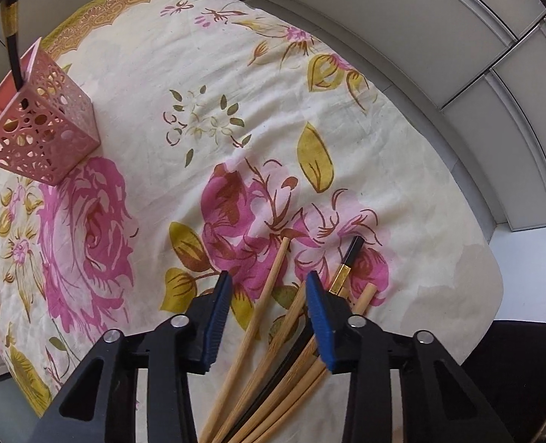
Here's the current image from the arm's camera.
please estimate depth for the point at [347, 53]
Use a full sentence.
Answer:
The depth of the point at [347, 53] is 0.544 m.
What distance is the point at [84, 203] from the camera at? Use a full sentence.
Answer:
The estimated depth of the point at [84, 203] from the camera is 0.145 m.
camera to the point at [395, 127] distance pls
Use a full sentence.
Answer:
The picture puts the point at [395, 127] at a depth of 0.162 m.
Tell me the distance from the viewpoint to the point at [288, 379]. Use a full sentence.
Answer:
The point at [288, 379] is at a depth of 0.131 m.
